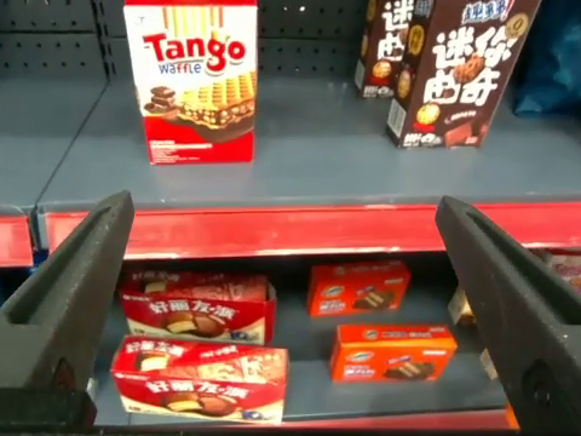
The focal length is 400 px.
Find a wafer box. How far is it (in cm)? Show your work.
Position in the image: (191, 79)
Edges: (134, 82), (257, 82)
Span in the image = 257 - 134 = 123 px
Actual span ~ 9.9 cm
Distance = focal length * actual span / span in the image = 400 * 9.9 / 123 = 32.2 cm
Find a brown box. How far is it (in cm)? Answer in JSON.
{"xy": [448, 67], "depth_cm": 35.9}
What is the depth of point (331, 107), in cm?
47.9
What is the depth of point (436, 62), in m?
0.355
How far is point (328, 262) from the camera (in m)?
0.707
